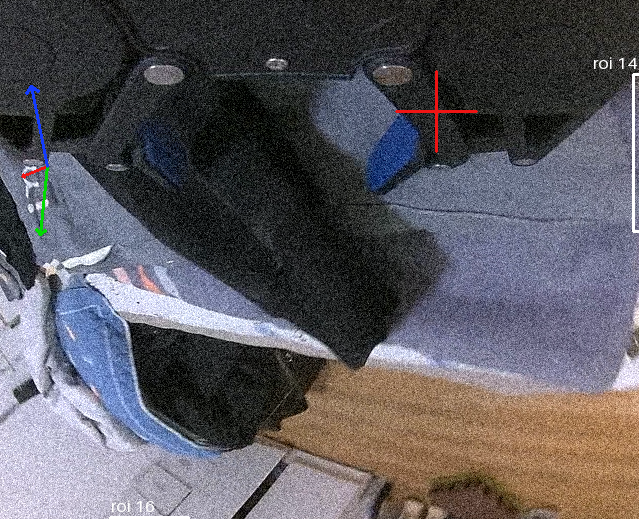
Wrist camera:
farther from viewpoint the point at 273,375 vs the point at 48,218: The point at 273,375
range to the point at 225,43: 55 mm
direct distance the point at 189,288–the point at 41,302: 654 mm
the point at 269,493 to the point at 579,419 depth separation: 698 mm
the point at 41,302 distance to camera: 719 mm
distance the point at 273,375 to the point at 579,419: 749 mm
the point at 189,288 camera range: 327 mm
